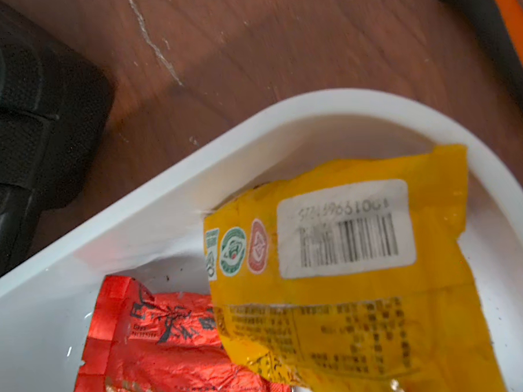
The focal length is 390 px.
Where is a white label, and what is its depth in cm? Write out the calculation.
Location: (346, 229)
Opposite edges: (337, 187), (349, 273)
Apparent span = sqrt((349 - 337)**2 + (273 - 187)**2) = 87 px
True span ~ 2.0 cm
Depth = focal length * true span / apparent span = 390 * 2.0 / 87 = 9.0 cm
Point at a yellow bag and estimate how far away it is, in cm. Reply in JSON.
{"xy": [346, 301], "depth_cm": 9.1}
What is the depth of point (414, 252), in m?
0.084
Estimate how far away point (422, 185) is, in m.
0.087
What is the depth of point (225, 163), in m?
0.114
